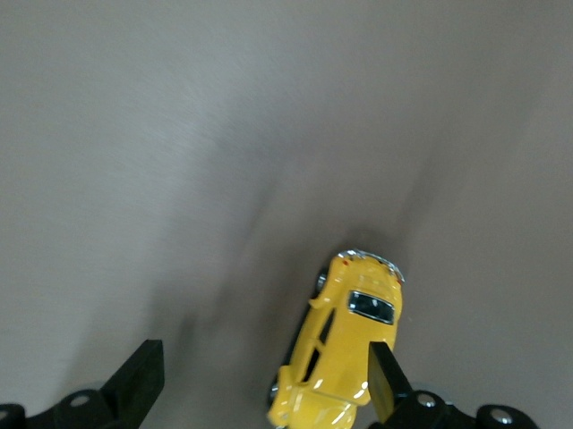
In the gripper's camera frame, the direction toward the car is down.
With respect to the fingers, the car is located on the right.
